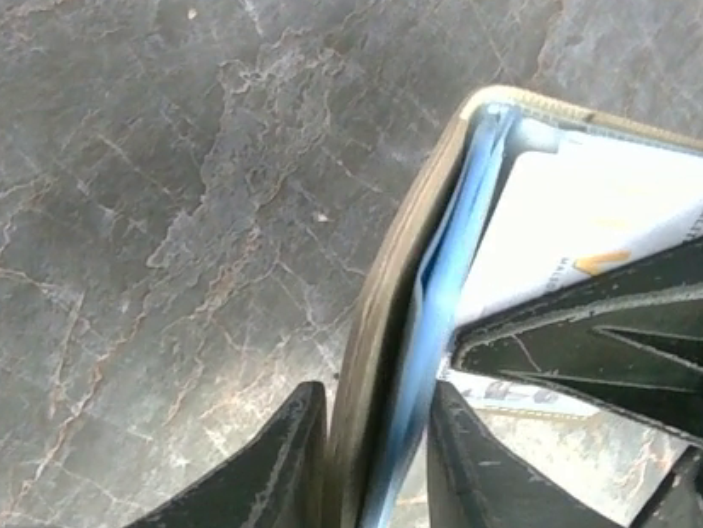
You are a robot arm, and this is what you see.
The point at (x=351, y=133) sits 26 centimeters from the camera.
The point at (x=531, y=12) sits 30 centimeters from the camera.
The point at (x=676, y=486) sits 37 centimeters from the camera.
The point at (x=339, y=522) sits 13 centimeters from the camera.
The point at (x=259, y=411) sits 25 centimeters from the camera.
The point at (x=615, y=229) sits 16 centimeters from the camera.
